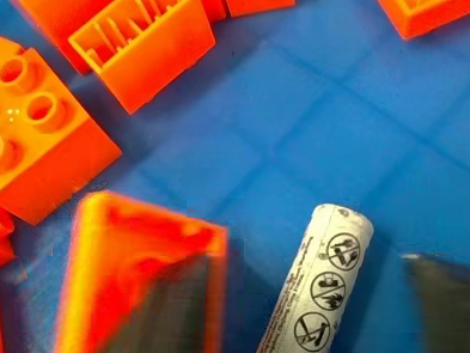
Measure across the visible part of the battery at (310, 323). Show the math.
Physical size ≈ 1.4 cm
Opposite edges: (274, 309), (335, 333)
Size in the image = √((335 - 274)² + (333 - 309)²) = 66 px
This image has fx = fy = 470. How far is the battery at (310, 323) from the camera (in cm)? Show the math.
Depth = focal length · physical size / size in the image = 470 · 1.4 / 66 = 10.0 cm
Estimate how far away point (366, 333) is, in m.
0.104
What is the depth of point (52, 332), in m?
0.116
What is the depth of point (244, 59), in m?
0.135
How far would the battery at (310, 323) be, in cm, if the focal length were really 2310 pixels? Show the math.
Depth = focal length · physical size / size in the image = 2310 · 1.4 / 66 = 49.0 cm
